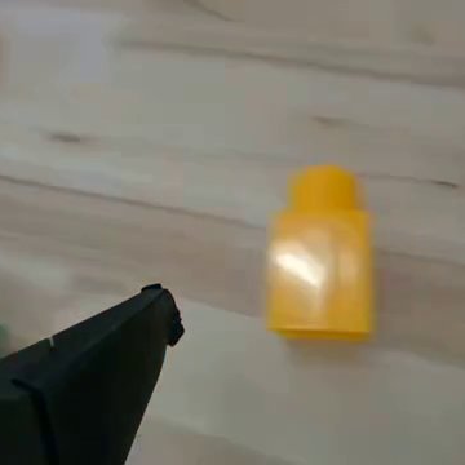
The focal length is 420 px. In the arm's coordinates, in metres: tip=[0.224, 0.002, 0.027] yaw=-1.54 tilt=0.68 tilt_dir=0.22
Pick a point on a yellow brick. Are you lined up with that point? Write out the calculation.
Yellow brick: at (320, 258)
Where the gripper would land if lowered vertically: (330, 313)
Gap right in the image: about -0.002 m
Gap up in the image: about 0.017 m
Image right, in the arm's axes = (cos(yaw), sin(yaw)) = (cos(-1.54), sin(-1.54)) = (0.031, -1.000)
Image up, in the arm's axes = (-sin(yaw), cos(yaw)) = (1.000, 0.031)
Move = gap right * image right + gap up * image up = -0.002 * (0.031, -1.000) + 0.017 * (1.000, 0.031) = (0.017, 0.003) m
New position = tip + move = (0.224, 0.002) + (0.017, 0.003) = (0.241, 0.005) m
Length of the move = sqrt(0.017^2 + 0.003^2) = 0.017 m
Lined up (within 0.02 m)? 0.017 < 0.02, so yes
